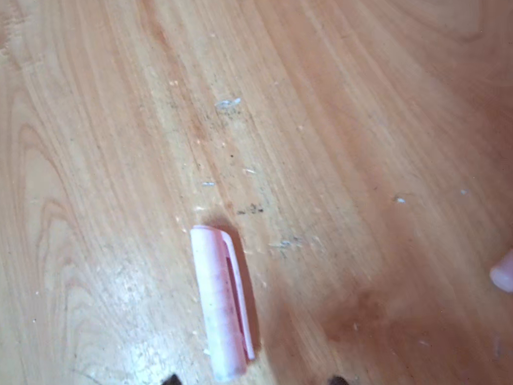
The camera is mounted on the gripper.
Measure the width of the pale pink cap at pixel 213,246 from the image. Answer: For the pale pink cap at pixel 213,246, the width is 1.8 cm.
